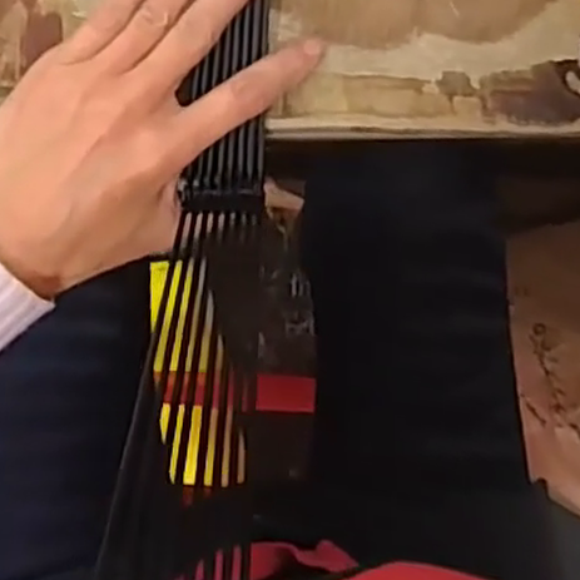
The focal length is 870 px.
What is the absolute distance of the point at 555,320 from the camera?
81.6 cm

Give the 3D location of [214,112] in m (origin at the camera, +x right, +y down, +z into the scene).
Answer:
(-0.031, -0.075, 0.357)

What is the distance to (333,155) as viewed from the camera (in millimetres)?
528

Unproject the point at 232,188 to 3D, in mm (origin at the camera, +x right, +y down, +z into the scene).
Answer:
(-26, -46, 390)

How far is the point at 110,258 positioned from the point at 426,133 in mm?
154

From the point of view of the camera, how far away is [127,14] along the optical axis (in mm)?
348

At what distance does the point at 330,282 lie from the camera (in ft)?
1.80

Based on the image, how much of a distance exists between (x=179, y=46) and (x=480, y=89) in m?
0.14

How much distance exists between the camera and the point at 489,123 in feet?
1.32

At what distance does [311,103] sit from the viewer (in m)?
0.39

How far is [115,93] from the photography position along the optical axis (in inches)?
13.53

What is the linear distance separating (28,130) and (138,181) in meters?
0.05

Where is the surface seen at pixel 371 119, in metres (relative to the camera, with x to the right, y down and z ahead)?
(0.037, -0.079, 0.394)

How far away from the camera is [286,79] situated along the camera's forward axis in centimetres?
37.2

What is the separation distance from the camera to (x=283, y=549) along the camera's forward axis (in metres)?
0.49
